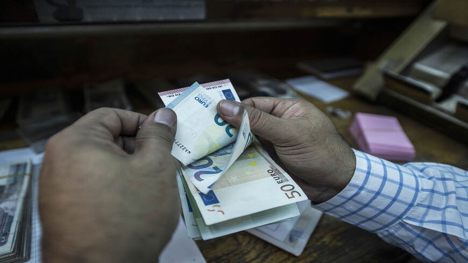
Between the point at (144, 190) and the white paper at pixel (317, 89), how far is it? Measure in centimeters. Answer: approximately 41.5 centimeters
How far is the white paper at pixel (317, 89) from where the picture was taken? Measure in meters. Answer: approximately 0.525 meters
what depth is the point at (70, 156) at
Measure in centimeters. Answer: approximately 17.0 centimeters
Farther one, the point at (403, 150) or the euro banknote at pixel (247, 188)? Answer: the point at (403, 150)
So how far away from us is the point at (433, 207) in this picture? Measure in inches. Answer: approximately 10.2 inches
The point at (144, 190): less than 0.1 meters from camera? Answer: no
